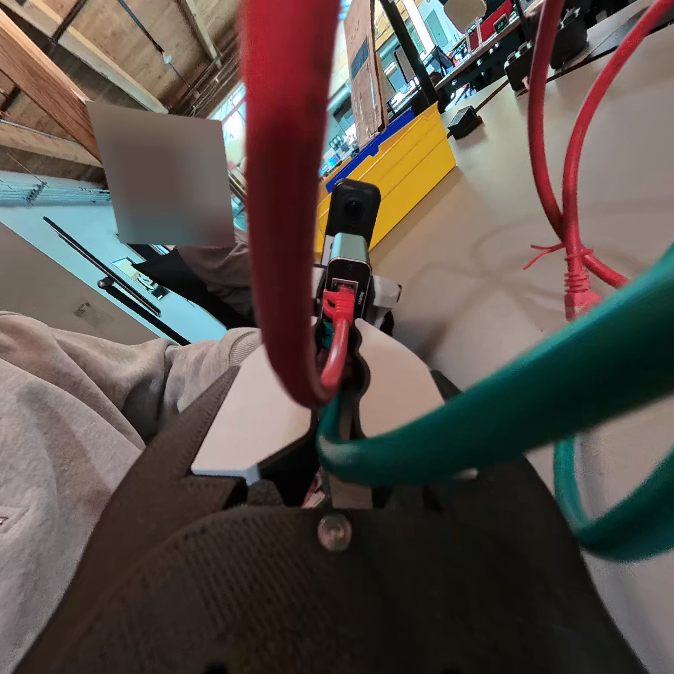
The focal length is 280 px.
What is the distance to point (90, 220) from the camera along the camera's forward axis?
14.378ft

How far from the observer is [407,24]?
15.084 ft

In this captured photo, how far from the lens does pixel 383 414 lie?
79 millimetres

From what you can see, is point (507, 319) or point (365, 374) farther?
point (507, 319)

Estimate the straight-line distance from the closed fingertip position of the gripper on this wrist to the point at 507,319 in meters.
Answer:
0.131

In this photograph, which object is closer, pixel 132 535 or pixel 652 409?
pixel 132 535

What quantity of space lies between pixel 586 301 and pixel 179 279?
124.4cm

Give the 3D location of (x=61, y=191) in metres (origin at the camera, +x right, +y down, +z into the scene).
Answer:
(-3.677, -1.940, 3.771)

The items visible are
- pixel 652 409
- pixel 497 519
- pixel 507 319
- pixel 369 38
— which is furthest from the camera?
pixel 369 38

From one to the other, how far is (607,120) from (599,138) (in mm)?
36

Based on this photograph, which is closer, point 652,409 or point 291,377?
point 291,377

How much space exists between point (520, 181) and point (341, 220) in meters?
0.220

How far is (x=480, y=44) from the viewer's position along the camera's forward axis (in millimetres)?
2067

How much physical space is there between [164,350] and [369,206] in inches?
13.56

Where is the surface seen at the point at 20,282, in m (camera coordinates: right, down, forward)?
(-3.674, -0.629, 3.279)

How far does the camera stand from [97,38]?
3.156 m

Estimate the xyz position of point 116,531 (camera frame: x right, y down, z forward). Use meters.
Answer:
(-0.042, 0.037, 0.053)

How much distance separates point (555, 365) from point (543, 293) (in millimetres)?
197

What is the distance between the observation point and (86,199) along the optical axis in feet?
14.589

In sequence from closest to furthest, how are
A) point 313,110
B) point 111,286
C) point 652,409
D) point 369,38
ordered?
point 313,110 → point 652,409 → point 111,286 → point 369,38

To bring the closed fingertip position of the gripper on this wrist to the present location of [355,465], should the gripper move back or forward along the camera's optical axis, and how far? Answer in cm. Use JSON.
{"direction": "back", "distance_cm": 8.6}

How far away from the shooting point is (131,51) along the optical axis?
11.869 ft

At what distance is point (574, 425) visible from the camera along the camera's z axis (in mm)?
36

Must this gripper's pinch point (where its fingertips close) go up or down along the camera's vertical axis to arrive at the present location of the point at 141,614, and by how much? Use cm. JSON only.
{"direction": "down", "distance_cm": 4.7}

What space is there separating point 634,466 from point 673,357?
120mm

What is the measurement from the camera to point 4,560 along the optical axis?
16.9 cm

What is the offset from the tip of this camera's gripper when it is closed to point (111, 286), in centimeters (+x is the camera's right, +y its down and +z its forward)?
(-64.1, -13.5, 65.9)
